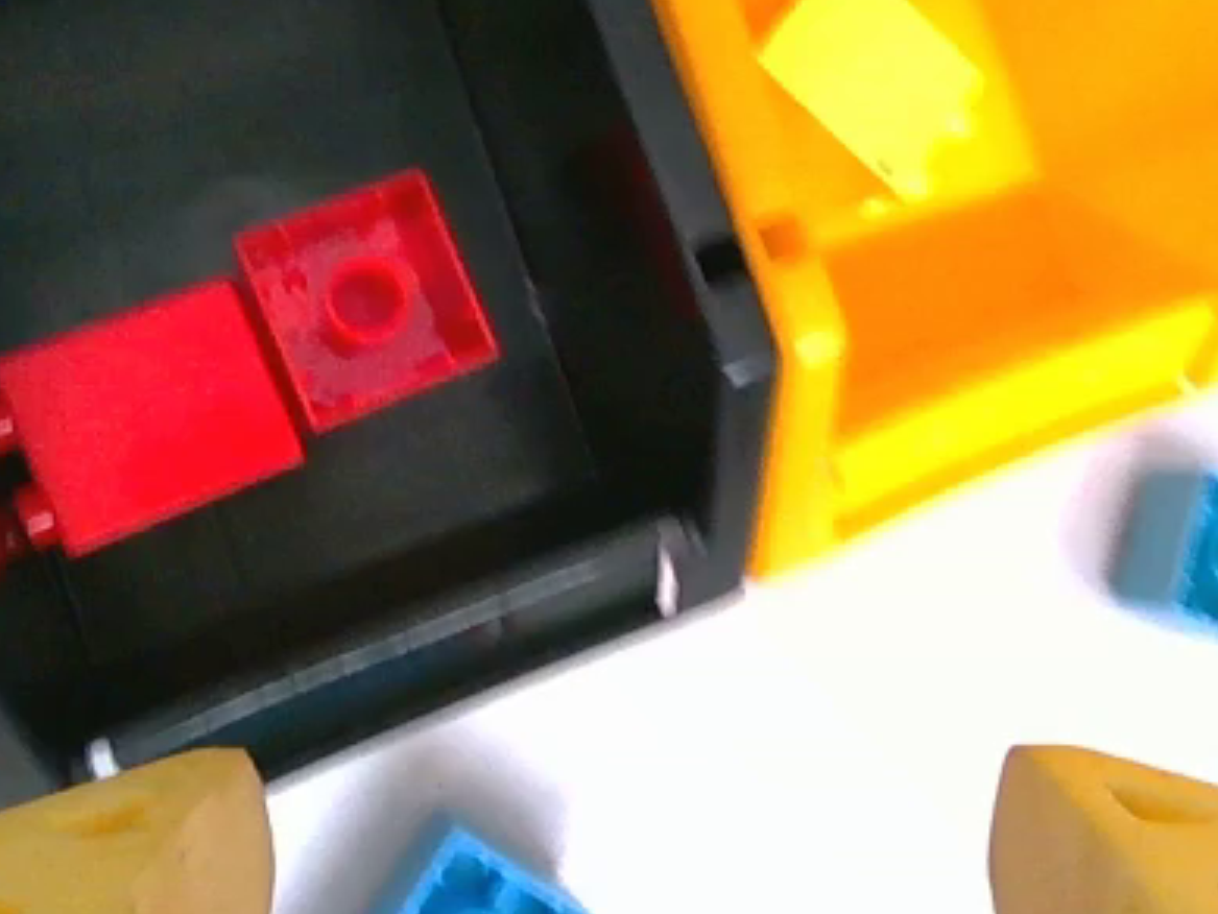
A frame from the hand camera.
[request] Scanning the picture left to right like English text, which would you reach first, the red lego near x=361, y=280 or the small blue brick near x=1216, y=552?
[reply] the red lego
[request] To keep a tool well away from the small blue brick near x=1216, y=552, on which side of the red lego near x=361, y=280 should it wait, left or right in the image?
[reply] left
